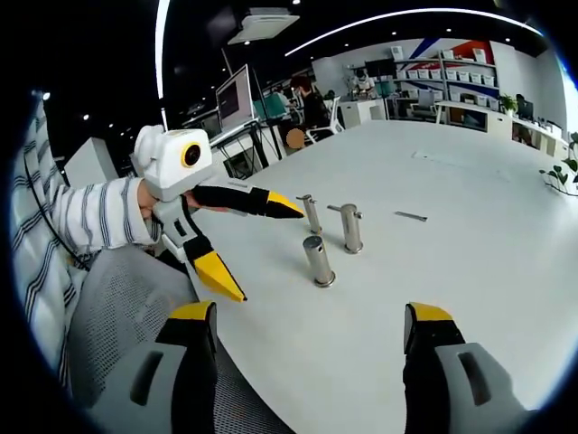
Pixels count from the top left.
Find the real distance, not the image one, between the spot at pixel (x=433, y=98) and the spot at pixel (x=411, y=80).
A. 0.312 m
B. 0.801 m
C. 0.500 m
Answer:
B. 0.801 m
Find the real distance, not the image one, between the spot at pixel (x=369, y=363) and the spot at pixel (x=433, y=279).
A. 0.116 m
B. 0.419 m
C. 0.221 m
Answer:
A. 0.116 m
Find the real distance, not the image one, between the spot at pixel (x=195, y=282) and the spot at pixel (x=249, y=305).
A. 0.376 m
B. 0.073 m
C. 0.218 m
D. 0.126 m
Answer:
D. 0.126 m
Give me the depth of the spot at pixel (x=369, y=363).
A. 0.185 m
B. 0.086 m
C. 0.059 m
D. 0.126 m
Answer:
D. 0.126 m
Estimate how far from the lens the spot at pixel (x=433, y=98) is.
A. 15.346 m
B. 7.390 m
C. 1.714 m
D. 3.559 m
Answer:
D. 3.559 m
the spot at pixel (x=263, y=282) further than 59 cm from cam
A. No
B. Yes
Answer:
A. No
